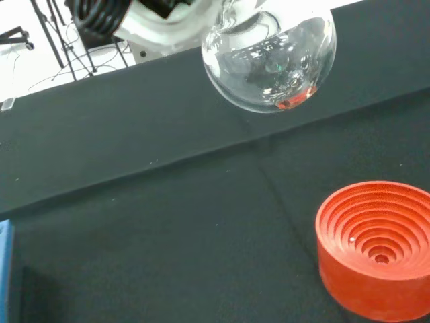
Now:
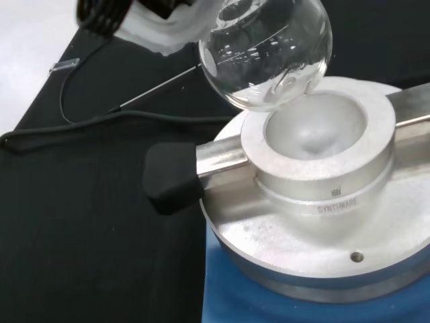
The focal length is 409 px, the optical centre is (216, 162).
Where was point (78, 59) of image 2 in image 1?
out of view
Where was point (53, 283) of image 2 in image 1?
out of view
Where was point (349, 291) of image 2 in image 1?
out of view
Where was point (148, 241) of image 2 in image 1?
out of view
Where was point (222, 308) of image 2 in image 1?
out of view
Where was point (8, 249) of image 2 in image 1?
out of view
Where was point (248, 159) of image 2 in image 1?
out of view
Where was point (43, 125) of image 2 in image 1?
out of view
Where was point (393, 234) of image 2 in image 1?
out of view
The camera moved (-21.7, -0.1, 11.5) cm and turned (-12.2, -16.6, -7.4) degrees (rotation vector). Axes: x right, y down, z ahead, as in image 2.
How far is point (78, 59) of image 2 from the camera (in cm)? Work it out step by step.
In image 1: out of view, so can't triangulate
Estimated depth ≈ 63.1 cm
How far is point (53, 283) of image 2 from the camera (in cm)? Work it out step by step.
In image 1: out of view, so can't triangulate
Estimated depth ≈ 34.4 cm
